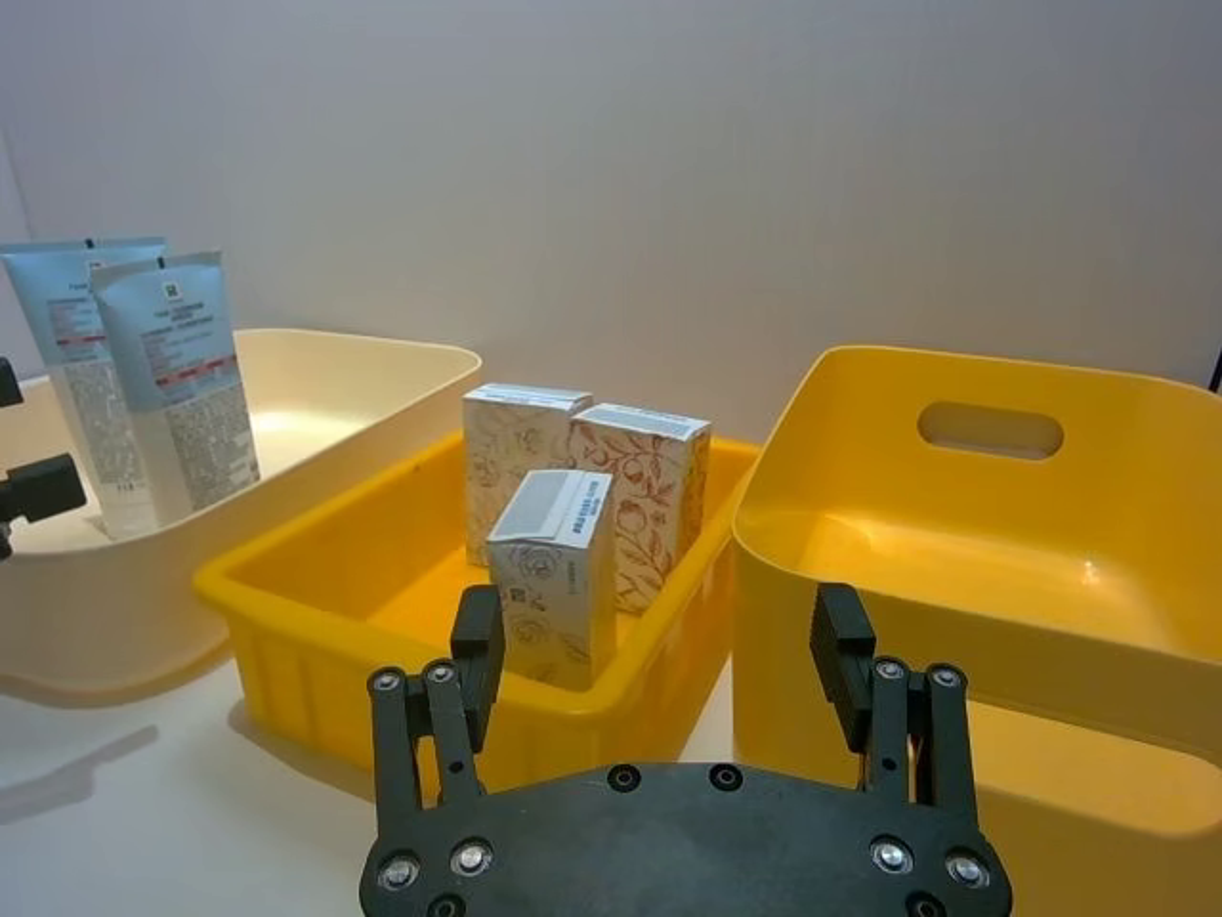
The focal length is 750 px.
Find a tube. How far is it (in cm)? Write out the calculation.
Location: (48, 272)
Edge pixels: (82, 241), (90, 482)
Span in the image = sqrt((90 - 82)**2 + (482 - 241)**2) = 241 px
Physical span ~ 13.7 cm
Depth = focal length * physical span / span in the image = 750 * 13.7 / 241 = 42.6 cm
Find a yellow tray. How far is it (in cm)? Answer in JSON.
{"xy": [1020, 514], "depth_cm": 46.1}
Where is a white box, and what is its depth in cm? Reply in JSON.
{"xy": [548, 543], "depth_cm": 25.0}
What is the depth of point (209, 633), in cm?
34.3
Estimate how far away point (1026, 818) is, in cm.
21.7
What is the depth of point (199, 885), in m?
0.247
